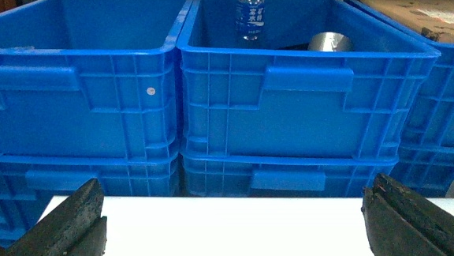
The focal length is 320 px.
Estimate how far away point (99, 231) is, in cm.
10.1
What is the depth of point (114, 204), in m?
0.443
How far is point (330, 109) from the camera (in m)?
0.407
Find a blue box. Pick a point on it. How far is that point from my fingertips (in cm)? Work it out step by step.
Where the fingertips would meet: at (235, 191), depth ~ 10.0 cm
Blue box: at (257, 103), depth ~ 40.5 cm
Ahead = object depth - fingertip depth = 40.5 - 10.0 = 30.5 cm
Right of the fingertips ~ 5.4 cm
Down from the fingertips ~ -4.3 cm
Straight-line distance = sqrt(ahead**2 + right**2 + down**2) = sqrt(30.5**2 + 5.4**2 + (-4.3)**2) = 31.3 cm
